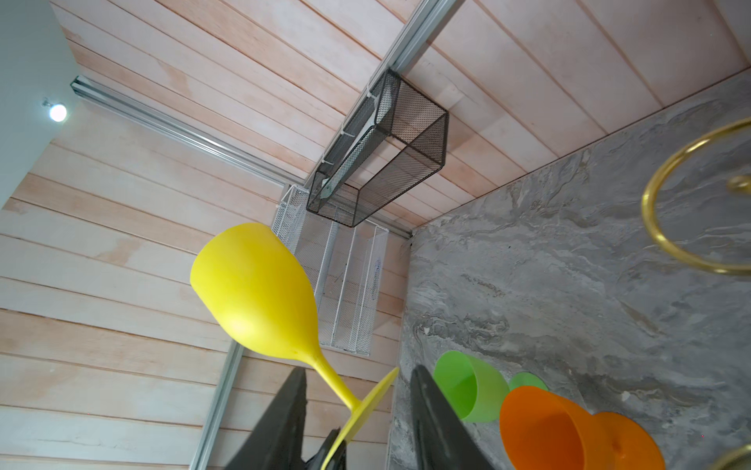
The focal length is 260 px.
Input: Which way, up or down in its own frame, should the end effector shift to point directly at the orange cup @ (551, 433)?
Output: Down
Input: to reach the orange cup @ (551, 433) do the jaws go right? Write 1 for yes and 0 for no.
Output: 1
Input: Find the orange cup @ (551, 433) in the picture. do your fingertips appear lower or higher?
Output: Higher
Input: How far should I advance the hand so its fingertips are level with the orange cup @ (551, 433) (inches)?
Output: Approximately 4.3 in
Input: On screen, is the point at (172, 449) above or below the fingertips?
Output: Below
